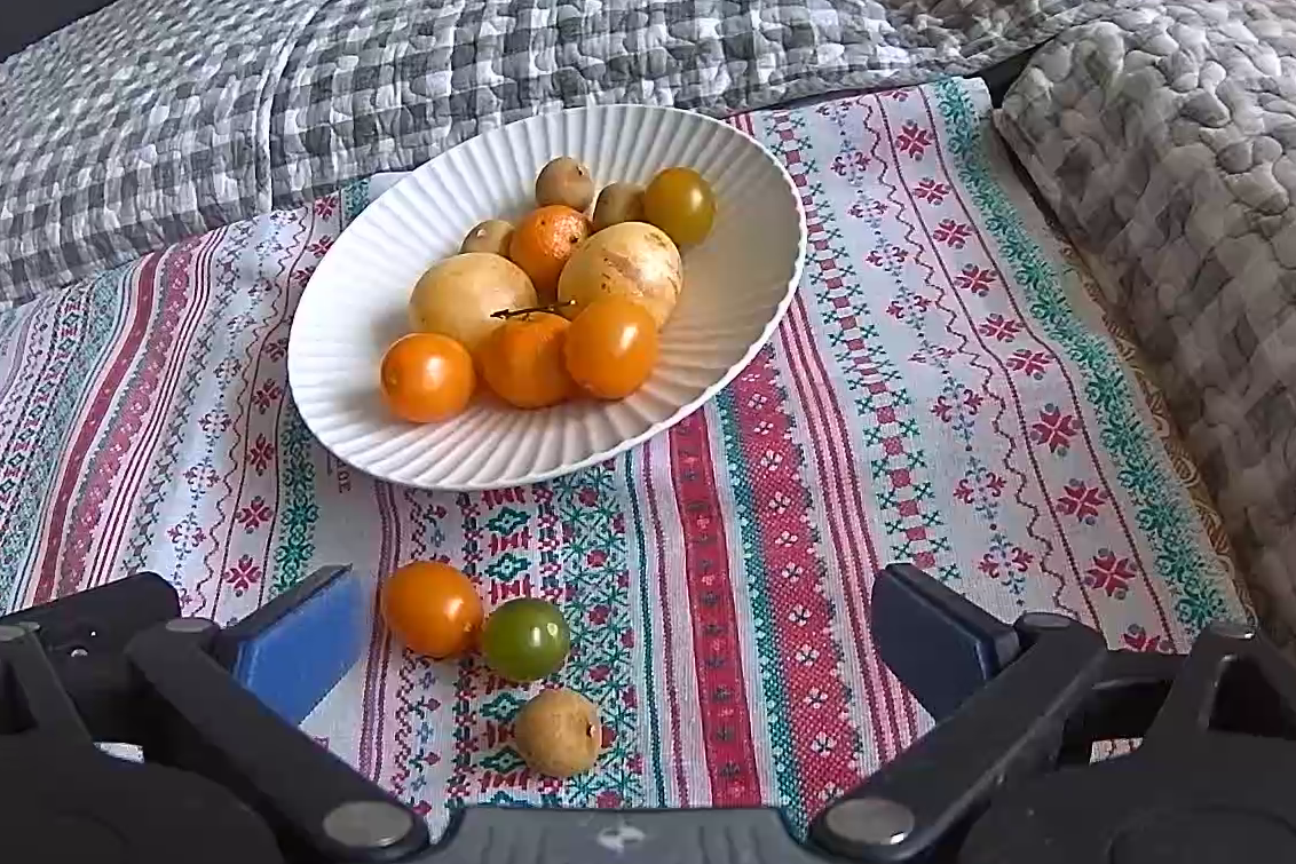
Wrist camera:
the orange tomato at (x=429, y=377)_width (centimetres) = 3
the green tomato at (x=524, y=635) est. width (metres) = 0.03
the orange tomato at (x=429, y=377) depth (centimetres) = 29
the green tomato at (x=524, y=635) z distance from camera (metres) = 0.25
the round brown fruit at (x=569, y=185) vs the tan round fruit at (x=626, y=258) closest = tan round fruit
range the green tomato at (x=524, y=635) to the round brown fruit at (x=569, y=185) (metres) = 0.19
